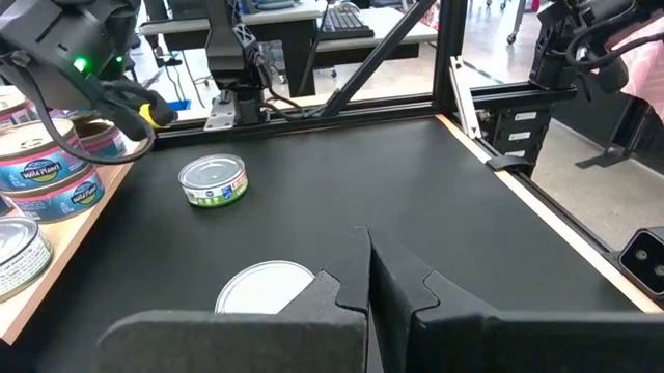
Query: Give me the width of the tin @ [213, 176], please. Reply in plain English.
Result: 8 cm
